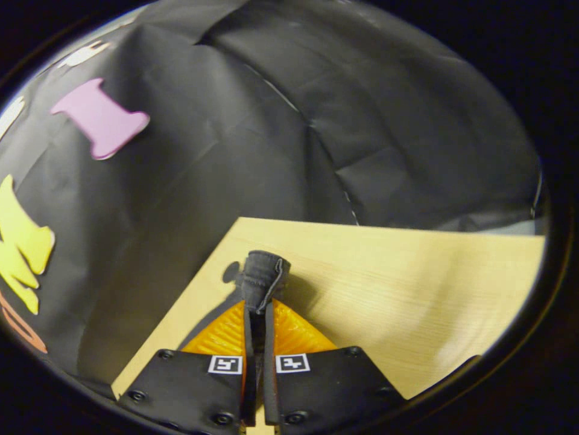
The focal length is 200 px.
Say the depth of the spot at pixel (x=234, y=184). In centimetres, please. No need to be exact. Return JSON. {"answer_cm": 47}
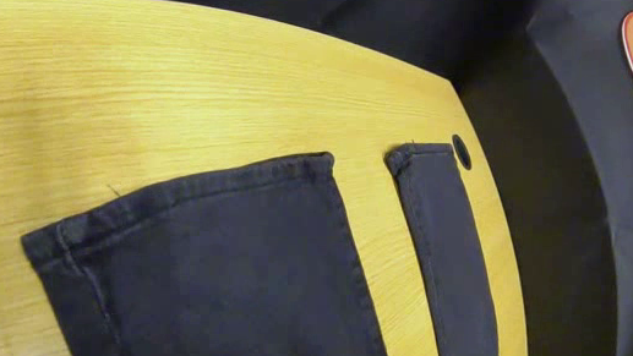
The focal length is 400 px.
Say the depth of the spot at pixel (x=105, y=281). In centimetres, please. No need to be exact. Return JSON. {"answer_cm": 13}
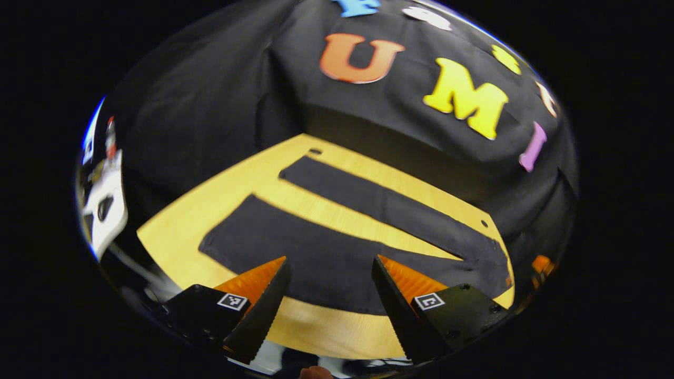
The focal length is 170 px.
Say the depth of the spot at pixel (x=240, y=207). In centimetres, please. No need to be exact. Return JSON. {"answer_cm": 29}
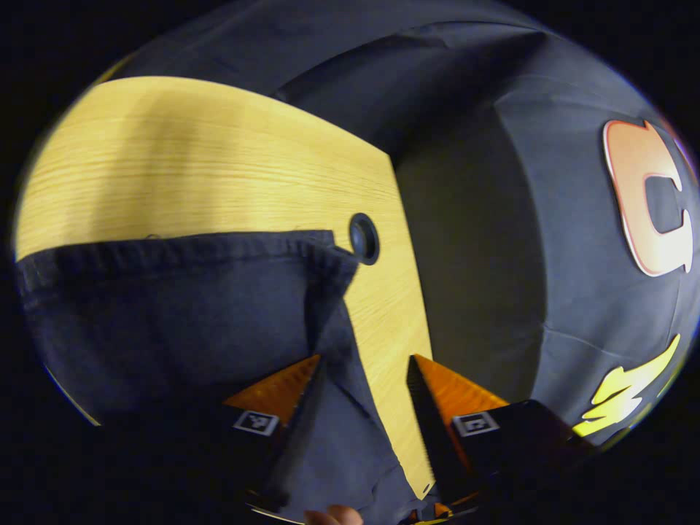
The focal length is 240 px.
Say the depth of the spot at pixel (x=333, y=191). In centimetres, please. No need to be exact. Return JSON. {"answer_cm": 19}
